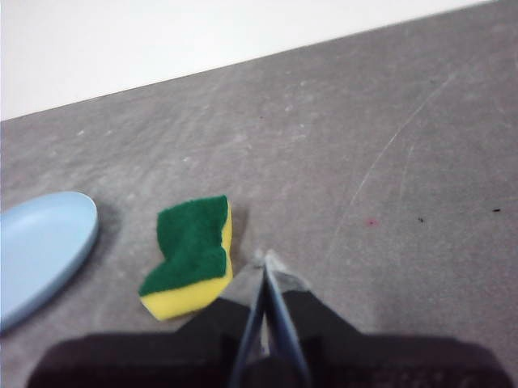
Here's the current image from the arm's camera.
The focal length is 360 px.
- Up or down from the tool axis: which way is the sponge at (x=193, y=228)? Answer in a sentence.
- Move the gripper down.
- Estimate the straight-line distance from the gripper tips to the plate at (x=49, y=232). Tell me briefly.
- roughly 379 mm
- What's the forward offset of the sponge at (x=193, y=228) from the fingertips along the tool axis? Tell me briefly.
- Around 156 mm to go.
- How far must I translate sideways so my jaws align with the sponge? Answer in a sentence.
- It comes to 60 mm left.
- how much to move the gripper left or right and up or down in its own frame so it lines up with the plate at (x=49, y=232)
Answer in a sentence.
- The gripper should go 247 mm left and 122 mm down.
